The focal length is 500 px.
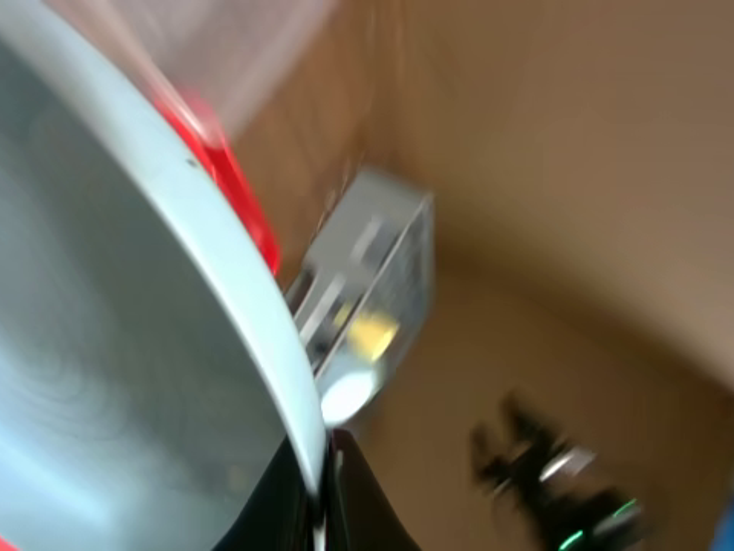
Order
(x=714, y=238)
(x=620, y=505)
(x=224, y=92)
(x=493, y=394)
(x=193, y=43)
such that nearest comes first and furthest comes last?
(x=193, y=43), (x=224, y=92), (x=714, y=238), (x=620, y=505), (x=493, y=394)

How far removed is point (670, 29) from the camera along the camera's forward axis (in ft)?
1.525

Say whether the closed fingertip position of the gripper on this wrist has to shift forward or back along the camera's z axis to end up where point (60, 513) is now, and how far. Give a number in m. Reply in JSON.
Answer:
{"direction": "forward", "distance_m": 0.057}

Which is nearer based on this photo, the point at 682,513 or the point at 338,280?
the point at 338,280

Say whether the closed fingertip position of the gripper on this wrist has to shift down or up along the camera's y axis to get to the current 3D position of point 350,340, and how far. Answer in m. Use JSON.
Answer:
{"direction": "down", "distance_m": 0.048}

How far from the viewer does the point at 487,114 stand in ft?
2.127

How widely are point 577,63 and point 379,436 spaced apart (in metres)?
0.578

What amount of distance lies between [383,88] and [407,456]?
21.23 inches

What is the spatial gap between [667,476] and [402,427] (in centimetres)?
37.4

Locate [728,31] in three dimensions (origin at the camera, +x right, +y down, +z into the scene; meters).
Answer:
(0.302, -0.205, 0.442)

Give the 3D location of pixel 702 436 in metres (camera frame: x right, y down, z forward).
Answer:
(0.481, 0.233, 0.754)

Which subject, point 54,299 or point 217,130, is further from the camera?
point 217,130

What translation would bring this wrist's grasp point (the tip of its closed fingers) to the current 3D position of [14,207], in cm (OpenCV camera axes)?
(-7.4, -5.0, 1.5)

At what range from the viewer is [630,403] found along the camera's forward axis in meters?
0.782

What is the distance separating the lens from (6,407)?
0.488 feet

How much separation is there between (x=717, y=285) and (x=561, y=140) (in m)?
0.280

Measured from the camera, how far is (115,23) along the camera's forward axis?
0.276 m

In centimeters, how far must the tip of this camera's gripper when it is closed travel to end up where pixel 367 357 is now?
56.2

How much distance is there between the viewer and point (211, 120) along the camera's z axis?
38.5 centimetres

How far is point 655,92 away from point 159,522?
1.889ft

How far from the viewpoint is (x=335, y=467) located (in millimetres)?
74

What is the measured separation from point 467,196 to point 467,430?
36.5cm

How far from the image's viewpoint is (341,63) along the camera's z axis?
0.520 metres

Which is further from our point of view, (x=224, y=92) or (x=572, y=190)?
(x=572, y=190)

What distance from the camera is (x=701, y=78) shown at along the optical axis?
48.8cm

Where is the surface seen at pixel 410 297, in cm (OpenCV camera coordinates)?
(6.6, 3.5, 78.5)

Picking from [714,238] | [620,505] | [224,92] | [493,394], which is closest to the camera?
[224,92]
